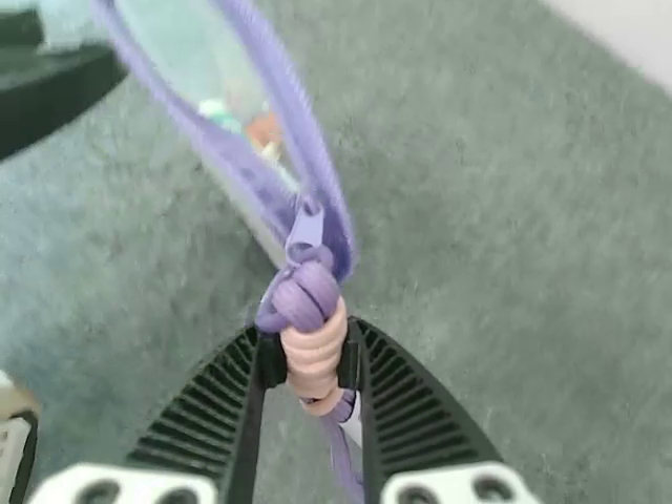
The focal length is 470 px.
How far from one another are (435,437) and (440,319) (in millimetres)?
253

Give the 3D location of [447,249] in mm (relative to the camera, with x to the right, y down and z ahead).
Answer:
(75, -2, 350)

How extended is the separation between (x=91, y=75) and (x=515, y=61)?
13.15 inches

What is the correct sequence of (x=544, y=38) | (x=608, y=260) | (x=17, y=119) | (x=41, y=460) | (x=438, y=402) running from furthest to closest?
1. (x=544, y=38)
2. (x=608, y=260)
3. (x=41, y=460)
4. (x=17, y=119)
5. (x=438, y=402)

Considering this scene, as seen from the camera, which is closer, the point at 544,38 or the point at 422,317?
the point at 422,317

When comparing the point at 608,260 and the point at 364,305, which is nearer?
the point at 364,305

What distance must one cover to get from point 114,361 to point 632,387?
354mm

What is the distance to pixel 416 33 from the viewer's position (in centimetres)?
40.0

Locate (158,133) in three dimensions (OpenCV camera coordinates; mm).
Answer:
(-138, -87, 348)

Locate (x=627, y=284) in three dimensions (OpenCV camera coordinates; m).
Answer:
(0.212, 0.024, 0.359)

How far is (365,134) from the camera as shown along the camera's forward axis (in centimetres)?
36.8

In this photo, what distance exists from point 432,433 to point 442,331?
25.1cm

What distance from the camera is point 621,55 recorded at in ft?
1.367

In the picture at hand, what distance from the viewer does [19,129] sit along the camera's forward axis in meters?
0.188

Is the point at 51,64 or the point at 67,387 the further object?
the point at 67,387

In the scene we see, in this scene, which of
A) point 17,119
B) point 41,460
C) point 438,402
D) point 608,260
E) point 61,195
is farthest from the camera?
point 608,260

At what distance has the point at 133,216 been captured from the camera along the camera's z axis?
12.94 inches

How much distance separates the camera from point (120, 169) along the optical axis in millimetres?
337

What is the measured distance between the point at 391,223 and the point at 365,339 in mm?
237

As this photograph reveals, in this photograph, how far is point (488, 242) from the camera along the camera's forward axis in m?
0.355

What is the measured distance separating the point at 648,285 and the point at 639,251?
27mm

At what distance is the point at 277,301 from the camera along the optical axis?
0.109m

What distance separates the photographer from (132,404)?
0.977ft
